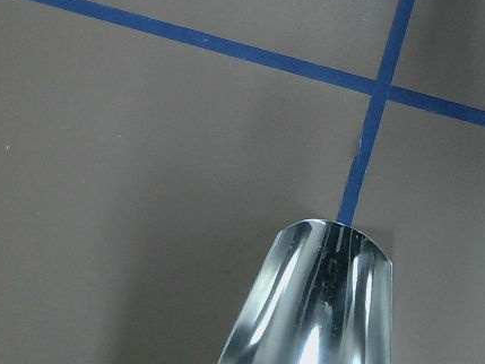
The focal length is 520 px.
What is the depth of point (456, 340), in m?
0.32
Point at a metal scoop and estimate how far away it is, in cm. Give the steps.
Position in the image: (306, 351)
Endpoints: (237, 318), (390, 318)
Apparent size = 390 - 237 = 153 px
Physical size ≈ 9.0 cm
Distance = focal length · physical size / apparent size = 520 · 9.0 / 153 = 30.6 cm
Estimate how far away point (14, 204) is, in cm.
32.9
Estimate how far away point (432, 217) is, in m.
0.33
